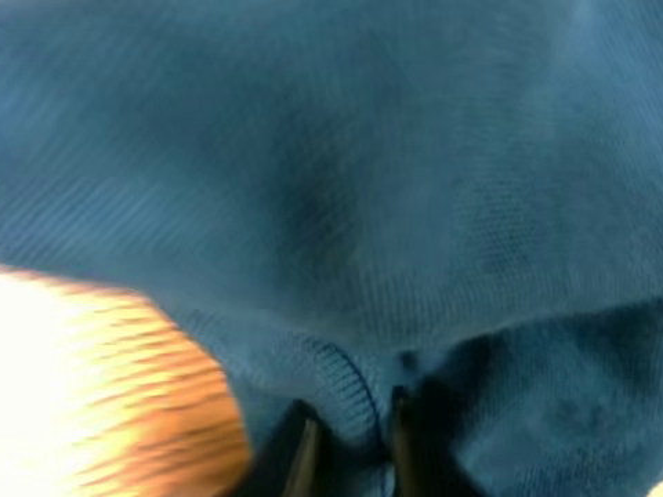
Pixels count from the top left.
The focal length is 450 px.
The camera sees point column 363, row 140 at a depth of nine centimetres.
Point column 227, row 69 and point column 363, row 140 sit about three centimetres from each other.
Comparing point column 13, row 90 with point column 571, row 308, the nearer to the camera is point column 13, row 90.
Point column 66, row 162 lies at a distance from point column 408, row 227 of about six centimetres.
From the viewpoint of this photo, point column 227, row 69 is nine centimetres away.
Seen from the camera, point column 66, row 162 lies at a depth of eight centimetres.
